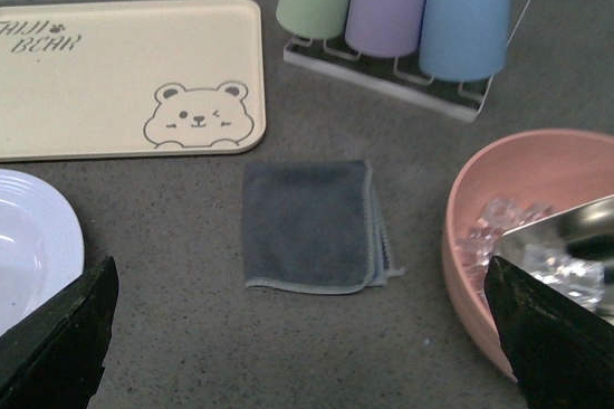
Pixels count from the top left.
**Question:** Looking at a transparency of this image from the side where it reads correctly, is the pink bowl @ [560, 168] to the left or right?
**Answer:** right

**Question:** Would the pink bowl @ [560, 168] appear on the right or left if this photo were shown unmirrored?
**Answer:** right

